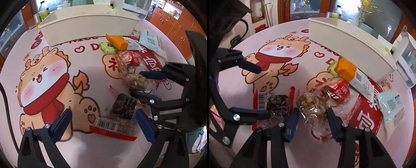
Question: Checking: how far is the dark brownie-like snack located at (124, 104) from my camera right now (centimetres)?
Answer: approx. 12.7 cm

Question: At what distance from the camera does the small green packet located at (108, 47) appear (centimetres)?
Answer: approx. 18.0 cm

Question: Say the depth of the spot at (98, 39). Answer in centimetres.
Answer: approx. 21.5 cm

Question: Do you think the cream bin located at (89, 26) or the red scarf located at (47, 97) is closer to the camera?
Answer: the red scarf

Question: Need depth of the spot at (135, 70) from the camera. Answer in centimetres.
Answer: approx. 16.2 cm

